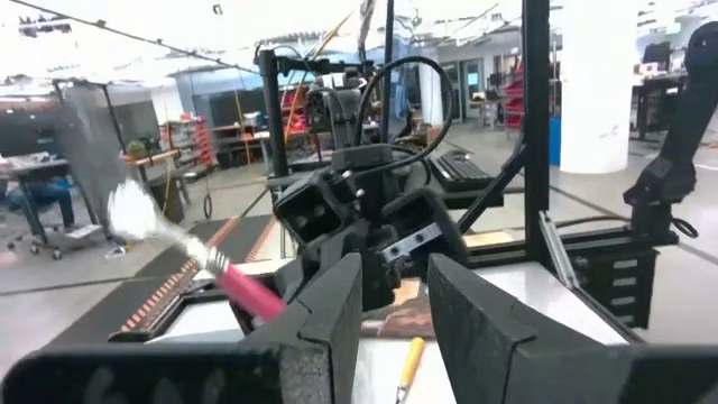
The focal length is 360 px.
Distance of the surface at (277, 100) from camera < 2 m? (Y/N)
Y
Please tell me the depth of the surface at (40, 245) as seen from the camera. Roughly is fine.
Approx. 3.6 m
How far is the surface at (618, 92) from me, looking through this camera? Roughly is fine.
Approx. 3.5 m
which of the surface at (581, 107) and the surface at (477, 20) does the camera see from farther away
The surface at (477, 20)
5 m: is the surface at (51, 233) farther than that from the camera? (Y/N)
N
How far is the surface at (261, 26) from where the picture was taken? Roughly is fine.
Approx. 4.7 m
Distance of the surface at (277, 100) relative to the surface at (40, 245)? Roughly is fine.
Approx. 3.9 m
